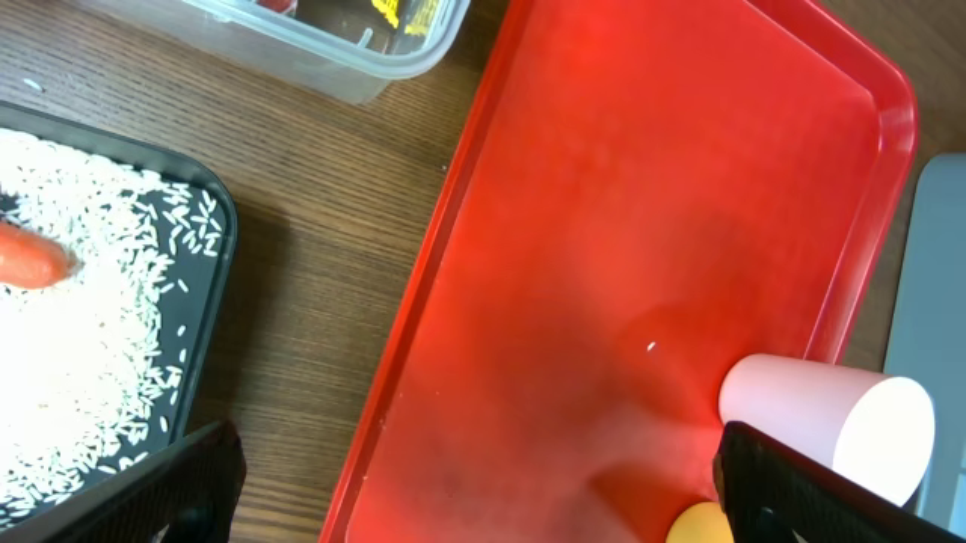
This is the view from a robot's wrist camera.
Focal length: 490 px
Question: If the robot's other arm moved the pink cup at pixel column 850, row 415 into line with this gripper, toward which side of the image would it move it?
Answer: Left.

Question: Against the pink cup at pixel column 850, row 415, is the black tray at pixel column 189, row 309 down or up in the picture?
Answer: Up.

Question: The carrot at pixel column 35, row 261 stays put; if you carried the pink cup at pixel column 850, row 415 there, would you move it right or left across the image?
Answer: Left.

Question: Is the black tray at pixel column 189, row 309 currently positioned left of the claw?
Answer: Yes.

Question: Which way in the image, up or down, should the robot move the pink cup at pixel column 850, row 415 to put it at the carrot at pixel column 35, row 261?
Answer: Up.

